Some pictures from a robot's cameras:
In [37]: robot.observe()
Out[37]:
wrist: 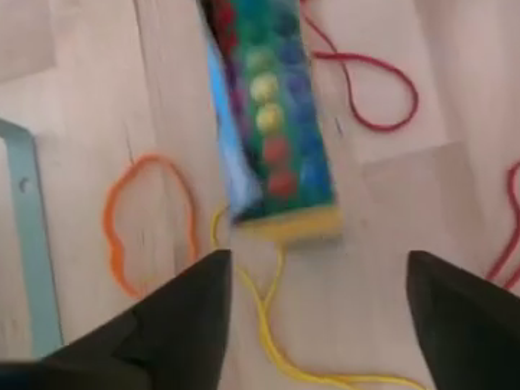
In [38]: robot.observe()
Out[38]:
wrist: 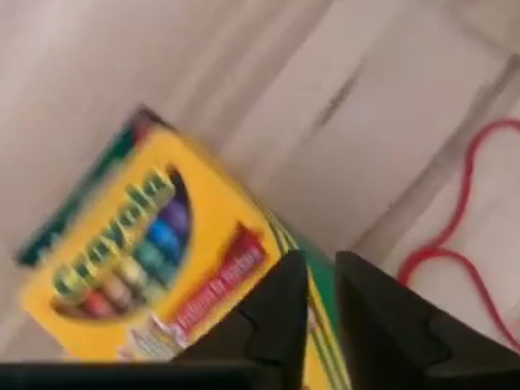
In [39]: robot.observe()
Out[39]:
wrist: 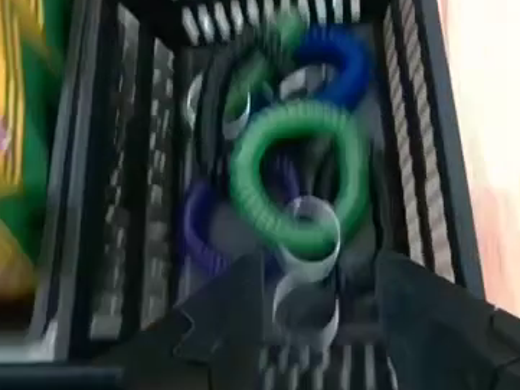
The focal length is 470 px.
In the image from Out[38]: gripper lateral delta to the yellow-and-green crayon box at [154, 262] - Left 48 millimetres
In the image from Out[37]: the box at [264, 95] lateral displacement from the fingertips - Left 14 millimetres
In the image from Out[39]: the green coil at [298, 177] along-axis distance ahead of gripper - 65 millimetres
